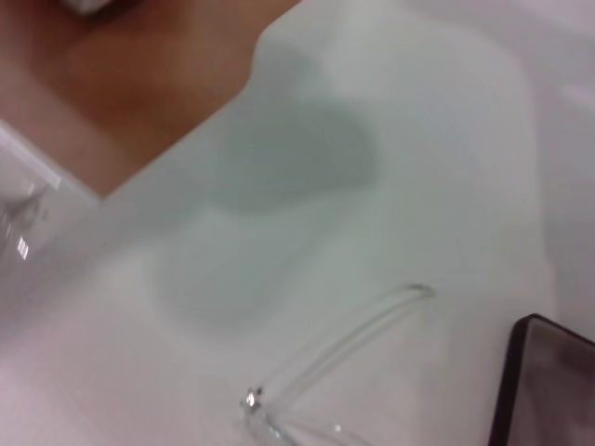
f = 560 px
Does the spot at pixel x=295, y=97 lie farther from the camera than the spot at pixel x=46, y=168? Yep.
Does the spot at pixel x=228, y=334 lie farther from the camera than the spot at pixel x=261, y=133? Nope.
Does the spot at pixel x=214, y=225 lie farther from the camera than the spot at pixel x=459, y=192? Nope.
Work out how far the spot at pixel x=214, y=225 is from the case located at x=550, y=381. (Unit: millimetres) The distance is about 224 mm.
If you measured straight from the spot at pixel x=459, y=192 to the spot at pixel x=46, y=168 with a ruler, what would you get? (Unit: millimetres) Somewhere around 264 mm.
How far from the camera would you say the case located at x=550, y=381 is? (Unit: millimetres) The depth is 345 mm.
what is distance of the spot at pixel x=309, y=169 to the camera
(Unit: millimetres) 371 mm or so.
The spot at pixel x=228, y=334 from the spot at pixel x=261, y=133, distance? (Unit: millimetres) Somewhere around 134 mm.
